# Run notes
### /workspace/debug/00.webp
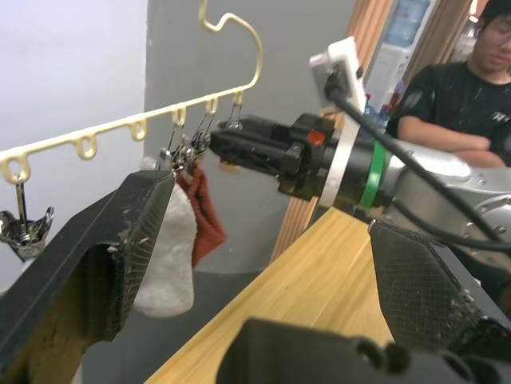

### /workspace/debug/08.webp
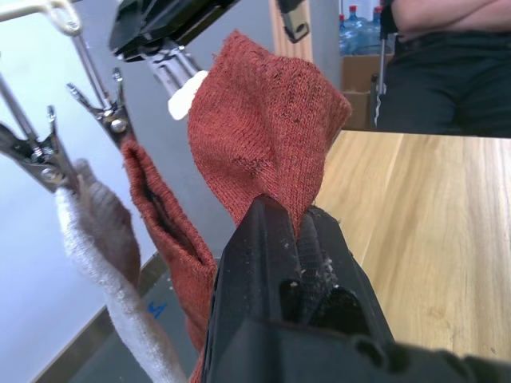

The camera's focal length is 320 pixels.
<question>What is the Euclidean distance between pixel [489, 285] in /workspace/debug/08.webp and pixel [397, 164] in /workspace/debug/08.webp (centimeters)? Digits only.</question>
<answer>19.6</answer>
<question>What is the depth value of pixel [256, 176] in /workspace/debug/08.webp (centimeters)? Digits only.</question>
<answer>9.6</answer>
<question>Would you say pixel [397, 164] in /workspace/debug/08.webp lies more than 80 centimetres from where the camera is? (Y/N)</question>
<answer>N</answer>
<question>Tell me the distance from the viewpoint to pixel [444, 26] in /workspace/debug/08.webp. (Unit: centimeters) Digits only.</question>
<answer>86.2</answer>
